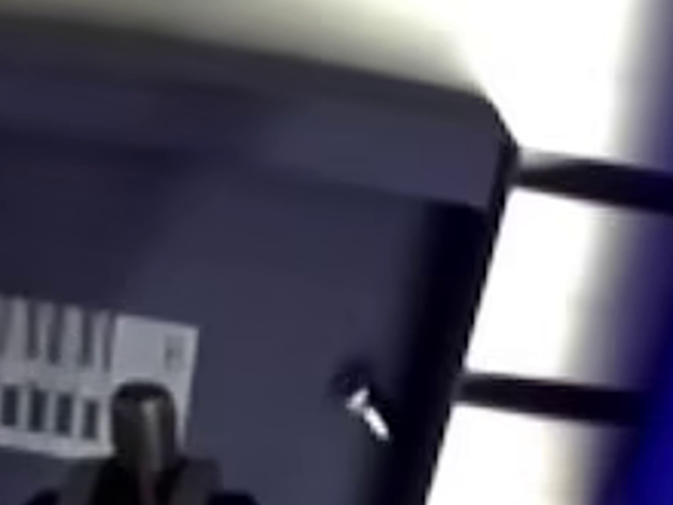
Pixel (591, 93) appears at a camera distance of 22.7 centimeters.
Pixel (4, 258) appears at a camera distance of 23.1 centimeters.
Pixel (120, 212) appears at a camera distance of 22.8 centimeters.
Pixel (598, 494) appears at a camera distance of 26.1 centimeters.
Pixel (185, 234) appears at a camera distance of 22.9 centimeters.
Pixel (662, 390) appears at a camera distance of 24.4 centimeters.
